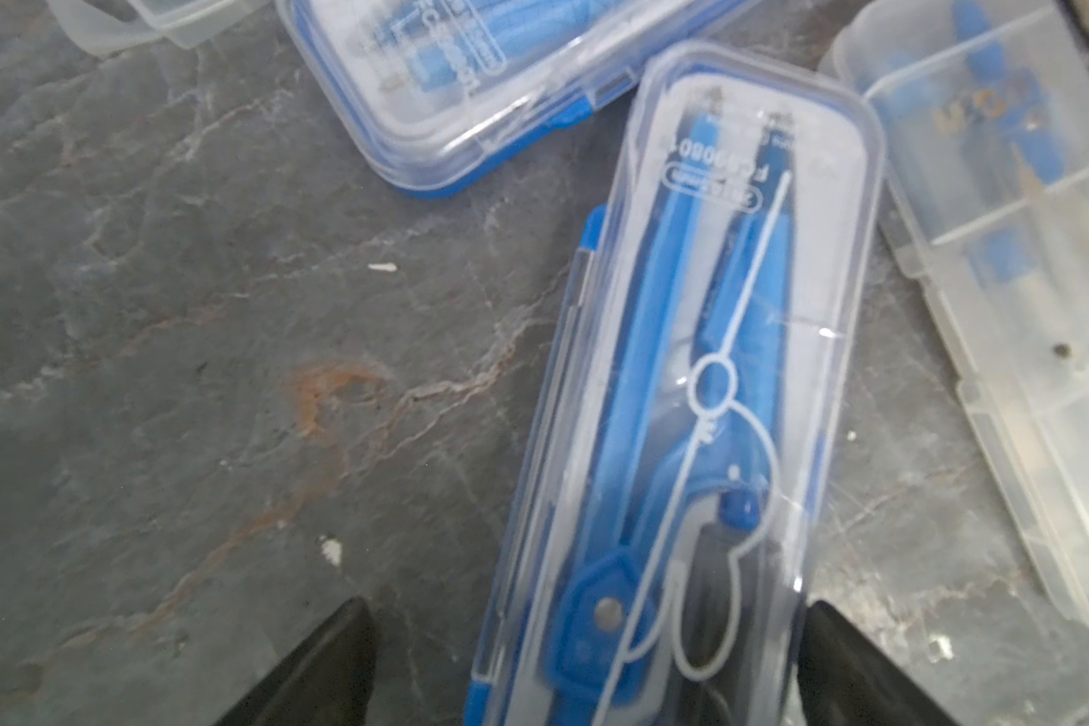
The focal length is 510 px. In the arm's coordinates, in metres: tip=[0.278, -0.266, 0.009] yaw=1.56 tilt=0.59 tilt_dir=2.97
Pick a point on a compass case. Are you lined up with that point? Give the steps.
Compass case: pixel (691, 380)
Where the gripper would land: (589, 616)
Offset right in the picture ≈ 0.017 m
Offset up in the picture ≈ 0.041 m
Picture right, in the arm's axes = (cos(yaw), sin(yaw)) = (cos(1.56), sin(1.56)) = (0.011, 1.000)
Picture up, in the arm's axes = (-sin(yaw), cos(yaw)) = (-1.000, 0.011)
Move = offset right * picture right + offset up * picture up = 0.017 * (0.011, 1.000) + 0.041 * (-1.000, 0.011) = (-0.041, 0.017) m
Goal = tip + move = (0.278, -0.266) + (-0.041, 0.017) = (0.237, -0.249) m
Distance to move = sqrt((-0.041)^2 + 0.017^2) = 0.044 m
Lined up (within 0.02 m)? 0.044 >= 0.02, so no
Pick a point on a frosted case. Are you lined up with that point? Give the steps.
Frosted case: pixel (1063, 308)
Where the gripper would land: (589, 616)
Offset right in the picture ≈ 0.090 m
Offset up in the picture ≈ 0.054 m
Picture right, in the arm's axes = (cos(yaw), sin(yaw)) = (cos(1.56), sin(1.56)) = (0.011, 1.000)
Picture up, in the arm's axes = (-sin(yaw), cos(yaw)) = (-1.000, 0.011)
Move = offset right * picture right + offset up * picture up = 0.090 * (0.011, 1.000) + 0.054 * (-1.000, 0.011) = (-0.053, 0.091) m
Goal = tip + move = (0.278, -0.266) + (-0.053, 0.091) = (0.225, -0.175) m
Distance to move = sqrt((-0.053)^2 + 0.091^2) = 0.105 m
Lined up (within 0.02 m)? 0.105 >= 0.02, so no
